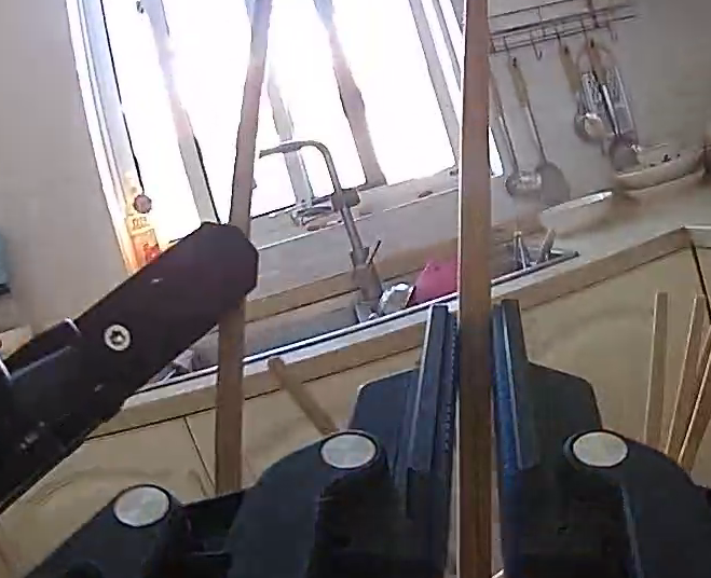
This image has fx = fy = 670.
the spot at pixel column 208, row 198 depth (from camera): 1575 mm
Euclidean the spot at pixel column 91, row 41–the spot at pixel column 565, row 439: 1696 mm
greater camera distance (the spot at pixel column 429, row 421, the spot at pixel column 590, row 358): The spot at pixel column 590, row 358
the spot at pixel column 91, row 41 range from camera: 1498 mm
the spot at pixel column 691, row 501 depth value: 66 mm
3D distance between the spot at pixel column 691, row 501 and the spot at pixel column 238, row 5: 1682 mm
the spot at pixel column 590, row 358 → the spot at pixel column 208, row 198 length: 982 mm
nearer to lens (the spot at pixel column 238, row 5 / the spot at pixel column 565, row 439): The spot at pixel column 565, row 439
